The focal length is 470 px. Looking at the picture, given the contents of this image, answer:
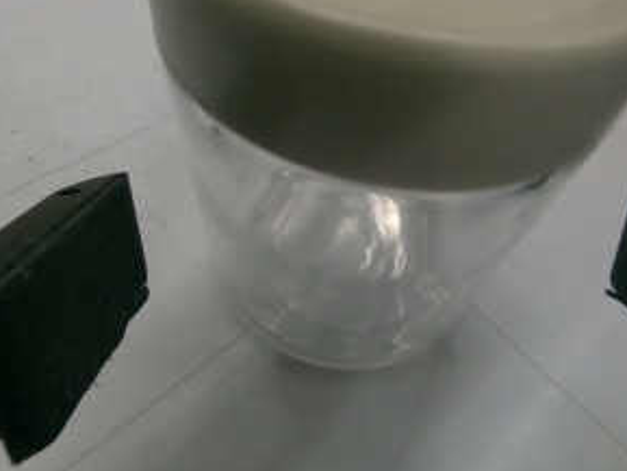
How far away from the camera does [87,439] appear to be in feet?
0.420

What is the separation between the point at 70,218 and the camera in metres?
0.071

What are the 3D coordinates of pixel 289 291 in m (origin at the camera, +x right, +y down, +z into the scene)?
(-0.007, 0.018, 0.154)

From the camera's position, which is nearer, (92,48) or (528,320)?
(528,320)

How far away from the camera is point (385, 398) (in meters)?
0.137

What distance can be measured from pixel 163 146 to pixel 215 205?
1.39 inches

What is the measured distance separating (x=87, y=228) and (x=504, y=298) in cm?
13.2

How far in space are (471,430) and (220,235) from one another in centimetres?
10.1

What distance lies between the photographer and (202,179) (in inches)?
6.96

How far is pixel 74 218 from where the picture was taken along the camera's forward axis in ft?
0.235

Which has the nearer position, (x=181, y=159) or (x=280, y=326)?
(x=280, y=326)

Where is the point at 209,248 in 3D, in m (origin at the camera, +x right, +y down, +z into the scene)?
(-0.035, 0.004, 0.162)

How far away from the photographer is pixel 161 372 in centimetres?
13.8

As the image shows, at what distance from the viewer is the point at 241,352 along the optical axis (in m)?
0.143

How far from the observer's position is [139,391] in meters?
0.135

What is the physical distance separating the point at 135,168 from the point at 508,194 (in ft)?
0.473

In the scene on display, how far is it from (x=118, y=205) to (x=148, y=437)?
77mm

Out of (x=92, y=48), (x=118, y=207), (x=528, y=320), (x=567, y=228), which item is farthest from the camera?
(x=92, y=48)

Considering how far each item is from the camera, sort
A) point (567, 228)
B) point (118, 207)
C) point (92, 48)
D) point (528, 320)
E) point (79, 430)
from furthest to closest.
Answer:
1. point (92, 48)
2. point (567, 228)
3. point (528, 320)
4. point (79, 430)
5. point (118, 207)

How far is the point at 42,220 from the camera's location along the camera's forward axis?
0.071 meters

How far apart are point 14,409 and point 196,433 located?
0.246 ft

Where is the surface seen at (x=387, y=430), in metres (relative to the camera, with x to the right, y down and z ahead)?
(0.021, 0.055, 0.132)

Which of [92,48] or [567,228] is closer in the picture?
[567,228]
